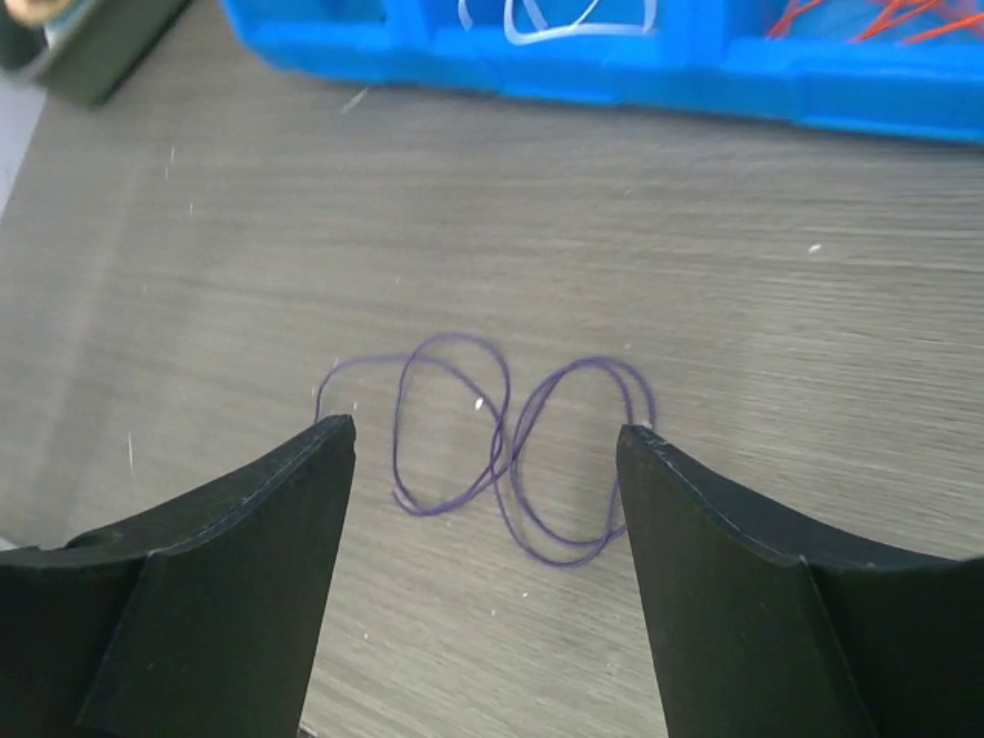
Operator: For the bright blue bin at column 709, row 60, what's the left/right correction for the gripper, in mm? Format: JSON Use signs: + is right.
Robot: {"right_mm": 89}
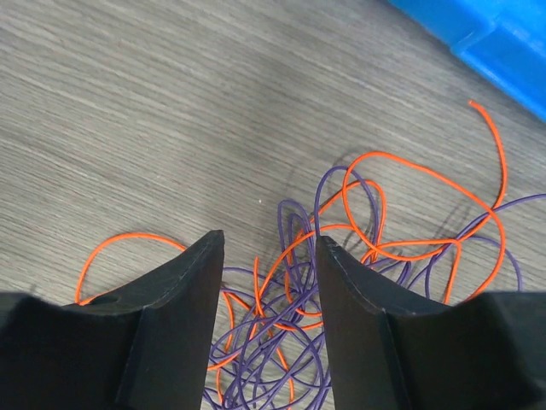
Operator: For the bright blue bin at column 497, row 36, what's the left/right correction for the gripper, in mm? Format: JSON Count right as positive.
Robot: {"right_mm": 89}
